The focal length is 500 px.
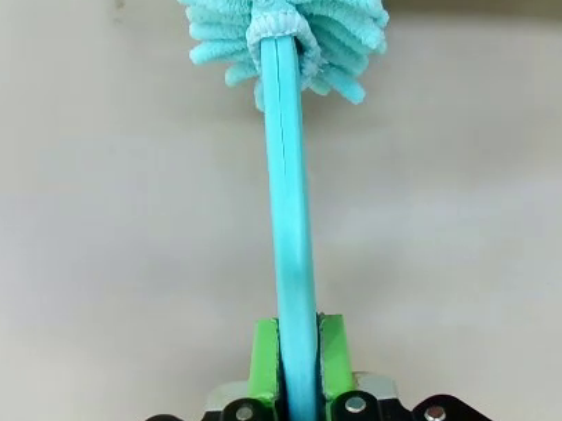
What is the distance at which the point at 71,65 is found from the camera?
0.880ft

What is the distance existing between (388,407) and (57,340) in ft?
0.66

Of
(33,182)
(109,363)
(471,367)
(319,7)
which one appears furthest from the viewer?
(33,182)

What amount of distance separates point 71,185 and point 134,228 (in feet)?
0.15

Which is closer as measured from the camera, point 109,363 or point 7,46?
point 109,363

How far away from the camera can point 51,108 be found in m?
0.27

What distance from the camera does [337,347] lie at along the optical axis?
0.419ft

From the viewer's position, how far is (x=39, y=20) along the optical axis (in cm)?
27.8

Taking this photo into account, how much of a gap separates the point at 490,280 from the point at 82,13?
0.27 metres

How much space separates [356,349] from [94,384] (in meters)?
0.14

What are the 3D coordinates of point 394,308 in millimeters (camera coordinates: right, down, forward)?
(52, 45, 225)

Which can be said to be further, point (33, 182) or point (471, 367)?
point (33, 182)

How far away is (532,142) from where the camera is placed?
0.23 metres

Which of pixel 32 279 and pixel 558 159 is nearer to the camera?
pixel 558 159

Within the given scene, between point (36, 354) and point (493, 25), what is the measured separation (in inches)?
11.95

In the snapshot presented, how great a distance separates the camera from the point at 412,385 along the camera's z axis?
219 millimetres

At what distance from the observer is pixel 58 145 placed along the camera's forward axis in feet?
0.86

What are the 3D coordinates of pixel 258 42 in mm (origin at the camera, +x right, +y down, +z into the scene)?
(-6, -45, 130)

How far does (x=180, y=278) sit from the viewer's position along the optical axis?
0.24m

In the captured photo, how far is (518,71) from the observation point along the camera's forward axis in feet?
0.76

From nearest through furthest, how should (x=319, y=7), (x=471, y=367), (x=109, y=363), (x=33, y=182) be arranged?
(x=319, y=7)
(x=471, y=367)
(x=109, y=363)
(x=33, y=182)

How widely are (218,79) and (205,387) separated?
0.509ft

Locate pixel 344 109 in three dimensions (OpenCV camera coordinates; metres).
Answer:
(0.031, -0.049, 0.242)
